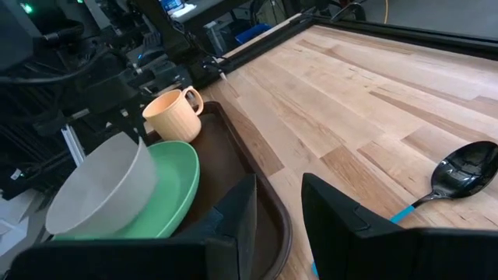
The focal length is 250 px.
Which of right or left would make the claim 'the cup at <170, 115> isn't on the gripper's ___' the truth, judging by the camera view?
Right.
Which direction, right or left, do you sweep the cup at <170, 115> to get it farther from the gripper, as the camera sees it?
Left.
